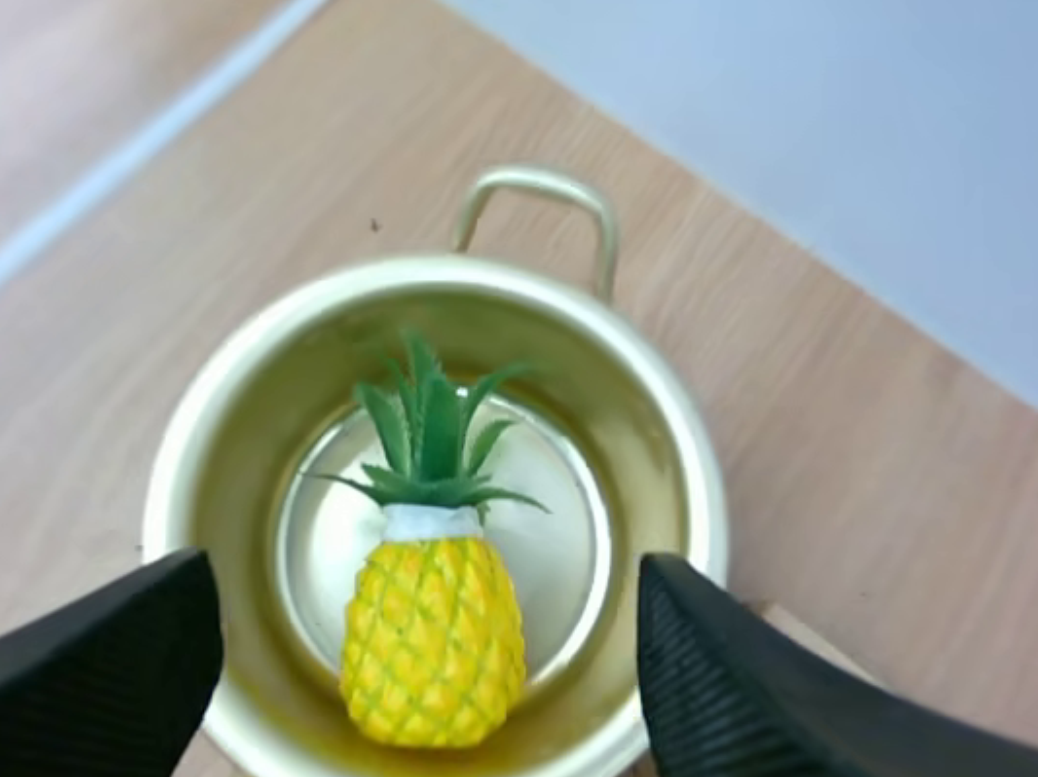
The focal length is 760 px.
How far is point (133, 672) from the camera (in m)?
0.091
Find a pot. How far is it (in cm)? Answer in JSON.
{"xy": [610, 446], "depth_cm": 26.6}
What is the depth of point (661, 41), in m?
0.299
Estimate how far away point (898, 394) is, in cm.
31.5
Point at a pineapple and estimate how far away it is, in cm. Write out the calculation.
Pixel: (433, 665)
Edge pixels: (423, 342), (449, 747)
Span in the image = √((449 − 423)² + (747 − 342)²) = 406 px
Real span ≈ 12.1 cm
Depth = focal length × real span / span in the image = 760 × 12.1 / 406 = 22.7 cm
